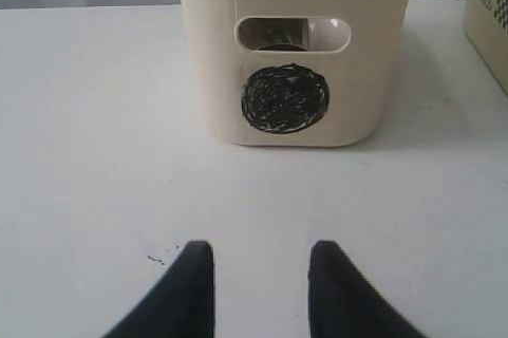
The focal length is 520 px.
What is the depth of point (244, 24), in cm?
36.2
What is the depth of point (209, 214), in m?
0.363
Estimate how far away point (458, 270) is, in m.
0.321
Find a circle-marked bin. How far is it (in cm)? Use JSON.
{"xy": [262, 98], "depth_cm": 37.8}
